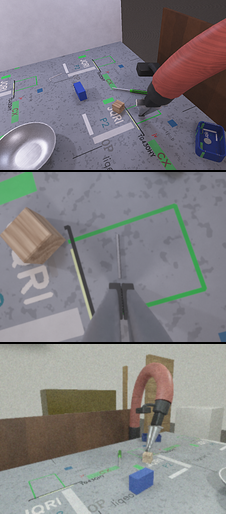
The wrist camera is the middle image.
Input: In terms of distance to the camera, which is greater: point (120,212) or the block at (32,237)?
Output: Point (120,212).
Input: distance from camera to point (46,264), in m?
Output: 0.182 metres.
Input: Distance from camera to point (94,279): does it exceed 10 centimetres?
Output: Yes.
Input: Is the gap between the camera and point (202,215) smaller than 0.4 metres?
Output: Yes.
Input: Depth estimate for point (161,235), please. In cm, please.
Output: 16.9 centimetres.
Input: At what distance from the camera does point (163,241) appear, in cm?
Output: 16.9 centimetres.
